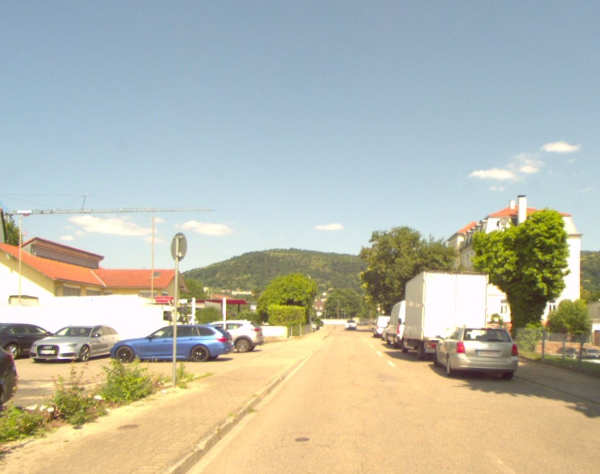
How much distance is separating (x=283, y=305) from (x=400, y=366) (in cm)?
2376

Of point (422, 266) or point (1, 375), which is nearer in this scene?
point (1, 375)

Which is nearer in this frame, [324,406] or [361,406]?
[324,406]

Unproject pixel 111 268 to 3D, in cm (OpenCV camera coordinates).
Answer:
(-2059, 389, 5459)

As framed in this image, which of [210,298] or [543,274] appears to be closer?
[543,274]

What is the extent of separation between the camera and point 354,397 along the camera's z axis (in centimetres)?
958

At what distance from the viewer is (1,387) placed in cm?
689

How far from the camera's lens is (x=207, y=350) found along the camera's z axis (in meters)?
17.2

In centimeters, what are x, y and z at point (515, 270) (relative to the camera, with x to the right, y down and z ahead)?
(828, 124, 1709)

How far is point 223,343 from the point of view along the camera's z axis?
17.5m

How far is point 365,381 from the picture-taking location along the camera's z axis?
13.5 metres

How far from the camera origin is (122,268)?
54557 mm

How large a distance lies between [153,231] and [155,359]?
25.6 feet

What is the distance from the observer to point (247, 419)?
7613 millimetres

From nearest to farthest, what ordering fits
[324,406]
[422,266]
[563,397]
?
1. [324,406]
2. [563,397]
3. [422,266]

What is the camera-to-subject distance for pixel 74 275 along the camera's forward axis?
4829cm

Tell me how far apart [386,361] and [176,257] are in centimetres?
1387

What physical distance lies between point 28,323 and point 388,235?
4742 cm

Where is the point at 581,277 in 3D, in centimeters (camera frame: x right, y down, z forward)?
(3775, 524, 5878)

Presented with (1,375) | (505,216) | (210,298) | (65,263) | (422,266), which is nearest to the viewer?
(1,375)

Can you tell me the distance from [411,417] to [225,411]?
340 cm

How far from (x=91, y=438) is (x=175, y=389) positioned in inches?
154

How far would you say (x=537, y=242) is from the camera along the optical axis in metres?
16.2
